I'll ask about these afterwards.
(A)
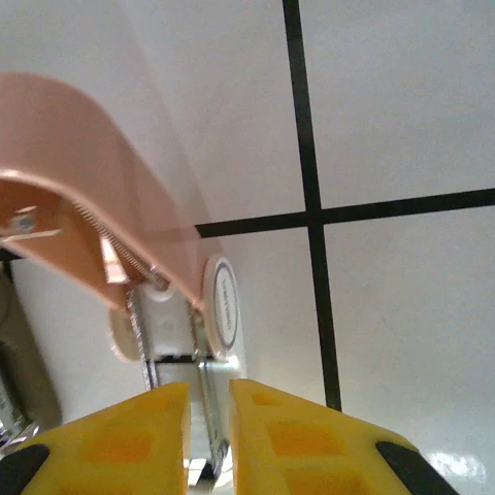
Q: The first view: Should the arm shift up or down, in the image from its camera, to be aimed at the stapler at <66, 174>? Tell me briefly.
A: Move the hand up.
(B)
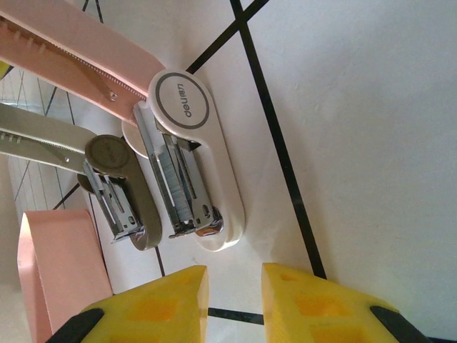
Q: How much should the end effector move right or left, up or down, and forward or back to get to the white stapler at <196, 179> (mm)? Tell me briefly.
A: 13 millimetres to the left, 27 millimetres up and 19 millimetres forward to get there.
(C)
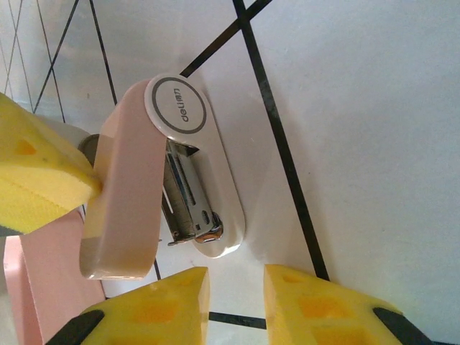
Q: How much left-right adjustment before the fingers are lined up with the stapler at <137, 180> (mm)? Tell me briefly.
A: Approximately 28 millimetres to the left.
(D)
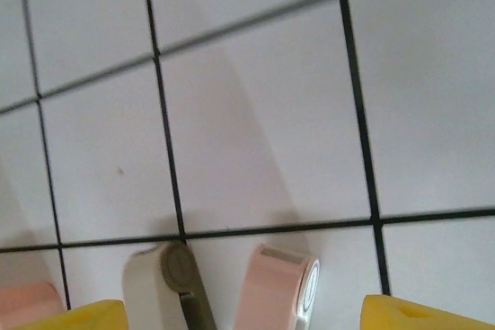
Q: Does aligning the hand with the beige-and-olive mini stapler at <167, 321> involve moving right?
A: No
